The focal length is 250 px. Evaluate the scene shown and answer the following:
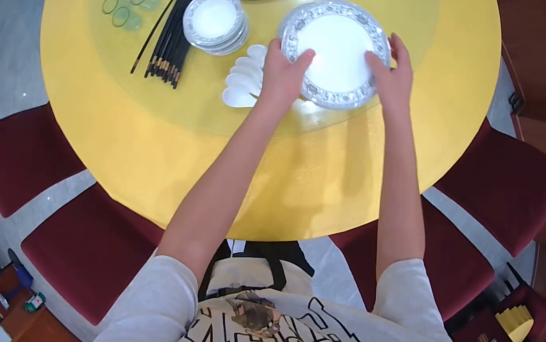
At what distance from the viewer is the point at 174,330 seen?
195mm

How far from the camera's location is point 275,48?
0.344 metres

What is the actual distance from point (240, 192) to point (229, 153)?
57 millimetres

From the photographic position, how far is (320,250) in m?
1.563

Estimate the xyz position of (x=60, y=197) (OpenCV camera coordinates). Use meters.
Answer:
(-1.884, 0.239, 1.572)

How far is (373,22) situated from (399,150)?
21.0 cm

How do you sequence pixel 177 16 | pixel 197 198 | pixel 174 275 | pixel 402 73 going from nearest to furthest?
pixel 174 275 < pixel 197 198 < pixel 402 73 < pixel 177 16

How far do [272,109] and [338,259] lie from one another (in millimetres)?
1544

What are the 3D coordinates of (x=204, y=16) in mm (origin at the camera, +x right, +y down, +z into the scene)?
(-126, -291, 387)

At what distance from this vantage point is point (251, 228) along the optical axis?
0.631 m

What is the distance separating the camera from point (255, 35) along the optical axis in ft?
1.899

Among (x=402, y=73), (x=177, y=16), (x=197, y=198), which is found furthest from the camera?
(x=177, y=16)

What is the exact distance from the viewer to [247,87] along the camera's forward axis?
0.487 metres

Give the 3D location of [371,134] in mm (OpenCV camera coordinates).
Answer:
(236, -87, 551)

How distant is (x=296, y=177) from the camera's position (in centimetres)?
58.4

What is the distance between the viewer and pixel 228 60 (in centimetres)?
49.9

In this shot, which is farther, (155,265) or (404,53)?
(404,53)

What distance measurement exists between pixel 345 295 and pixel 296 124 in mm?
1503

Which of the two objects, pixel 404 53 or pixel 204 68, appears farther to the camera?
pixel 204 68

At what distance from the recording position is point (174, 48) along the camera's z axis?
474mm

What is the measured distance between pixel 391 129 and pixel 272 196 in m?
0.335

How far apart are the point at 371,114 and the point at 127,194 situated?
0.684 m

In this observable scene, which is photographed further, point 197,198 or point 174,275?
point 197,198
